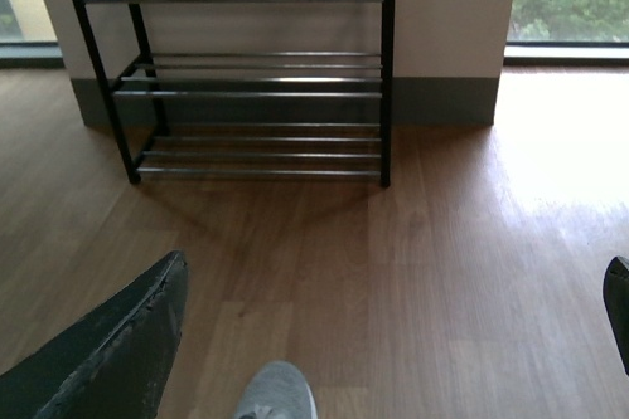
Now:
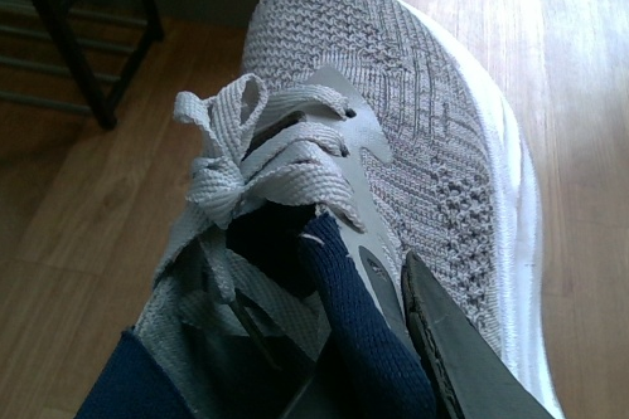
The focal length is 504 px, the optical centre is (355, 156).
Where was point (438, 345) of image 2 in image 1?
on the gripper
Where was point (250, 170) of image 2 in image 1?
moved
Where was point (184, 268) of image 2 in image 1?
on the gripper
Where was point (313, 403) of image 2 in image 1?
on the gripper
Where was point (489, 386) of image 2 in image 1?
on the gripper
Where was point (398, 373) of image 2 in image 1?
on the gripper
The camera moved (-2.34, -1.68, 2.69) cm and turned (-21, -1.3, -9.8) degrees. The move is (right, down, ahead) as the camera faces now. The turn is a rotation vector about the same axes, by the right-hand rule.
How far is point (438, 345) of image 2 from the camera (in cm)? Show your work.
In image 1: it moves with the camera, so can't triangulate
Estimated depth ≈ 7.0 cm
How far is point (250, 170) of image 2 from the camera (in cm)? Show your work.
In image 1: it moved, so can't triangulate
Estimated depth ≈ 9.5 cm
